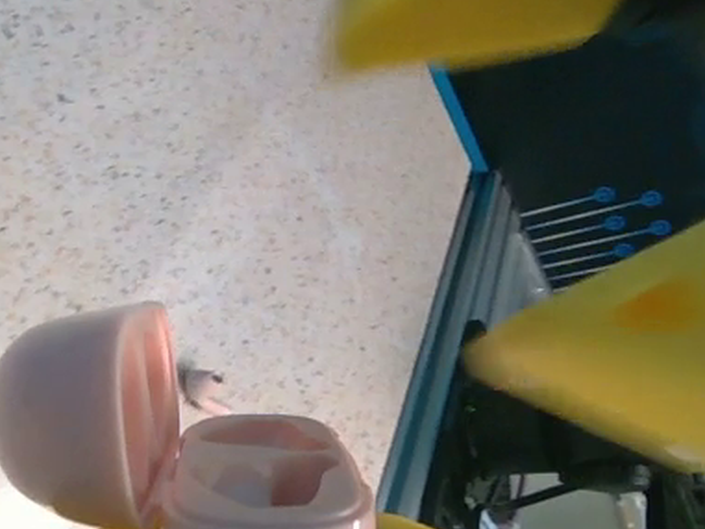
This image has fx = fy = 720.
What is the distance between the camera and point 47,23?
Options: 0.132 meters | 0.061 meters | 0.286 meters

0.286 meters

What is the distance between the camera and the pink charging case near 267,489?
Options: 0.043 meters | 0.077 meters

0.077 meters

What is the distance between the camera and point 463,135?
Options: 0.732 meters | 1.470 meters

0.732 meters

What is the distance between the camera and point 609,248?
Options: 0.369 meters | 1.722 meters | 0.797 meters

0.797 meters

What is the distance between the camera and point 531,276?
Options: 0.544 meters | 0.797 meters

0.797 meters

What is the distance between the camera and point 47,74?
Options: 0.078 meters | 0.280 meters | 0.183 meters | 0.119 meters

0.280 meters

